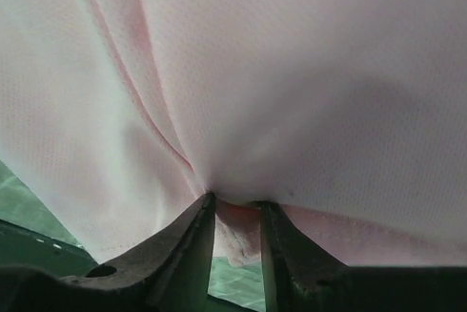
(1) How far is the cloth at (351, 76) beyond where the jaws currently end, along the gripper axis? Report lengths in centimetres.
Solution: 0.8 cm.
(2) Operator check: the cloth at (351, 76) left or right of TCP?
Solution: Right.
